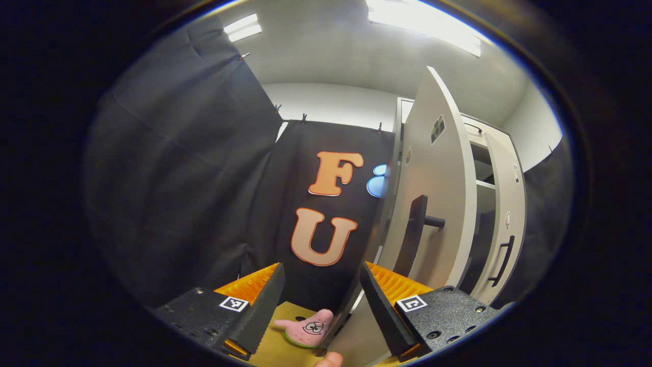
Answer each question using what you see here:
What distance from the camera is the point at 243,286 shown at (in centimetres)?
8.2

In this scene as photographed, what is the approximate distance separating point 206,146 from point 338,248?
77.2 cm

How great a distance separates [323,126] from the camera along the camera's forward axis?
3.509 ft

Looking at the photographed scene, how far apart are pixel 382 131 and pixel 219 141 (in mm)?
972

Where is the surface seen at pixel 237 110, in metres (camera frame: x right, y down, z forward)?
(-0.408, -0.400, 0.600)

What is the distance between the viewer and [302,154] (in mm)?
963

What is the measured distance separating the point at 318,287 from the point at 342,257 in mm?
231

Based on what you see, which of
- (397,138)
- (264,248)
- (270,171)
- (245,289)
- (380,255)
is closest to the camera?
(245,289)

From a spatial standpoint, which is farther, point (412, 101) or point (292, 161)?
point (292, 161)

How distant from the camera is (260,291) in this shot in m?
0.080

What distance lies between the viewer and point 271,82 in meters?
2.156

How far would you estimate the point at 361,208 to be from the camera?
0.803 m

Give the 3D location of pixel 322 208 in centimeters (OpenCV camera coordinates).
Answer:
(-1.5, 13.0, 82.1)

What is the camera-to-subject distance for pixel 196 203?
457mm

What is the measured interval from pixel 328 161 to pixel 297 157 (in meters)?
0.198

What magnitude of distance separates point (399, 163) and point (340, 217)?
48.4 cm

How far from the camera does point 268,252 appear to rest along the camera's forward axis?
2.422 ft

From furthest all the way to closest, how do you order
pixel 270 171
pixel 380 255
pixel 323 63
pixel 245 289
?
pixel 323 63 > pixel 270 171 > pixel 380 255 > pixel 245 289

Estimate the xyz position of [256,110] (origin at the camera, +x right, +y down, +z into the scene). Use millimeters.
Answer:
(-379, -473, 754)

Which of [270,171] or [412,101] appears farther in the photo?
[270,171]

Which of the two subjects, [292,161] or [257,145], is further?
[292,161]

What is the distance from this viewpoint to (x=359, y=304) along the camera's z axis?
0.899 ft
